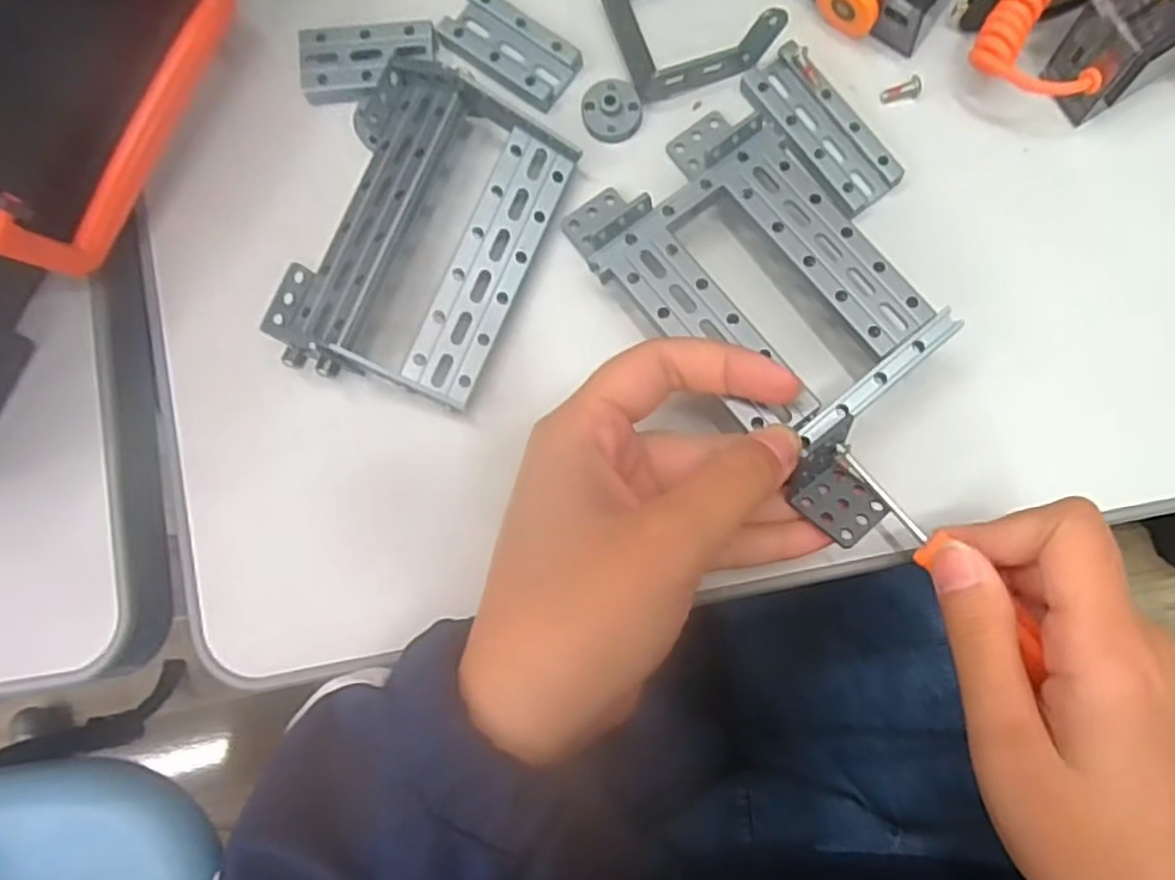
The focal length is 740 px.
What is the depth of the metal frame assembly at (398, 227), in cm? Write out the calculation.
Endpoints: (462, 74), (325, 375)
Real span: about 11.3 cm
Span in pixels = sqrt((462 - 325)^2 + (375 - 74)^2) = 331 px
Depth = focal length * real span / span in pixels = 740 * 11.3 / 331 = 25.3 cm
